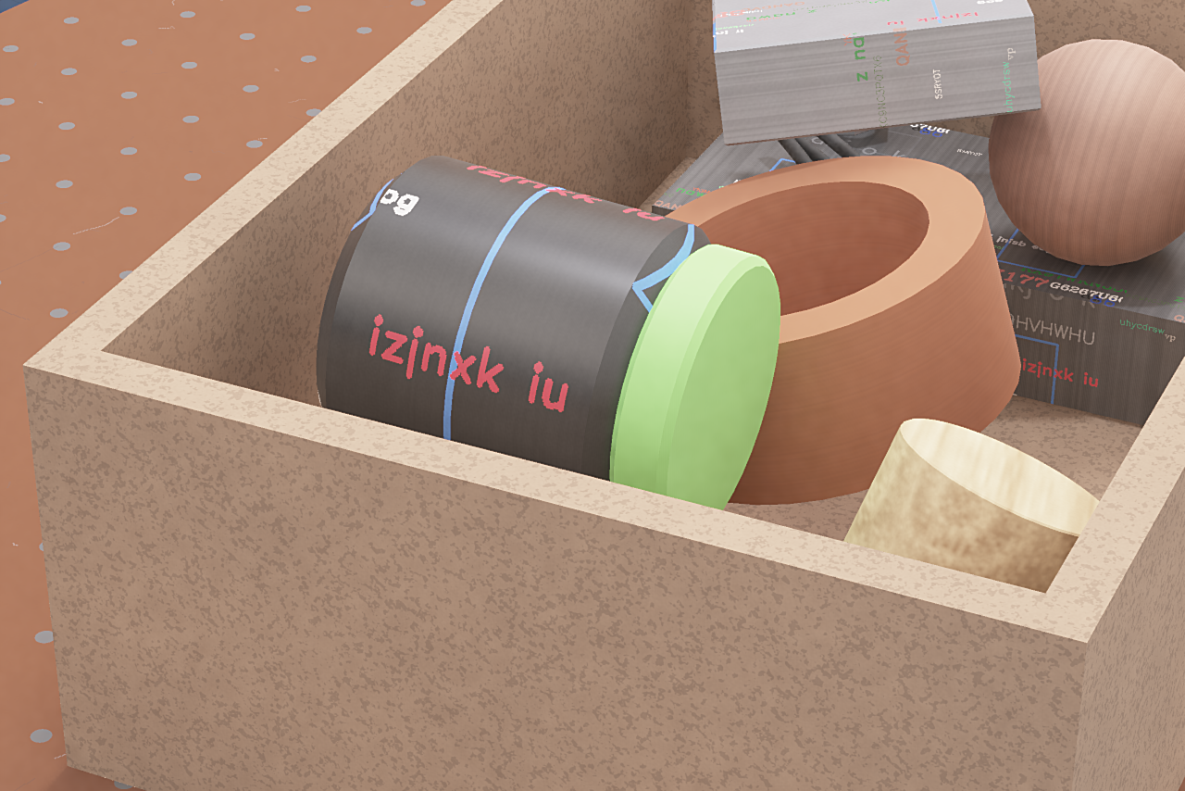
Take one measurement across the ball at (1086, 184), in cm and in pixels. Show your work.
Actual size ≈ 6.5 cm
Endpoints: (1086, 41), (1086, 264)
Apparent size = 264 − 41 = 223 px
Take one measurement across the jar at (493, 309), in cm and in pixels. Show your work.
Actual size ≈ 11.6 cm
Endpoints: (334, 269), (771, 381)
Apparent size = √((771 − 334)² + (381 − 269)²) = 451 px
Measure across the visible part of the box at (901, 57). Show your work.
Actual size ≈ 8.9 cm
Endpoints: (716, 73), (1035, 47)
Apparent size = √((1035 − 716)² + (73 − 47)²) = 320 px
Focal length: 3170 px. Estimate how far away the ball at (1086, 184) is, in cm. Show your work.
Distance = focal length × actual size ÷ apparent size = 3170 × 6.5 ÷ 223 = 92.4 cm
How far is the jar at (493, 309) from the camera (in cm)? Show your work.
Distance = focal length × actual size ÷ apparent size = 3170 × 11.6 ÷ 451 = 81.5 cm
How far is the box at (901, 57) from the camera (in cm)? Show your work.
Distance = focal length × actual size ÷ apparent size = 3170 × 8.9 ÷ 320 = 88.2 cm
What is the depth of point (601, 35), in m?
0.99
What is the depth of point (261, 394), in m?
0.73
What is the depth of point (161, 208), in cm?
105.9
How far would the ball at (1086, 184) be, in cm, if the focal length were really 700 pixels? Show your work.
Distance = focal length × actual size ÷ apparent size = 700 × 6.5 ÷ 223 = 20.4 cm
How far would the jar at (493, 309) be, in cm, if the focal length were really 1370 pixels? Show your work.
Distance = focal length × actual size ÷ apparent size = 1370 × 11.6 ÷ 451 = 35.2 cm
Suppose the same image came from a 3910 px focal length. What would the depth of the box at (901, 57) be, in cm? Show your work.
Distance = focal length × actual size ÷ apparent size = 3910 × 8.9 ÷ 320 = 108.7 cm
